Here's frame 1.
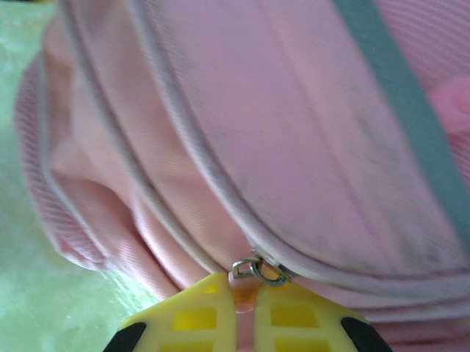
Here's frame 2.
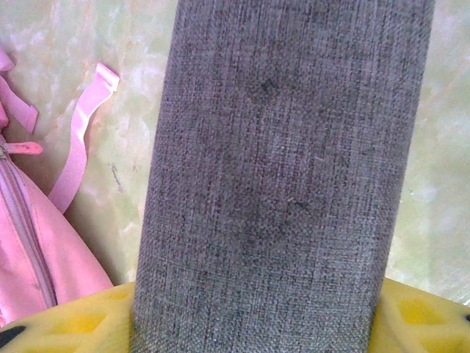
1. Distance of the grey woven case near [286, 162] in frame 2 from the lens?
6.4 centimetres
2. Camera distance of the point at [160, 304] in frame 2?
6.7 centimetres
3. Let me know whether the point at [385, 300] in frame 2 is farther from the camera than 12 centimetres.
nope
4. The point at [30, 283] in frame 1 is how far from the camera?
20.6 centimetres
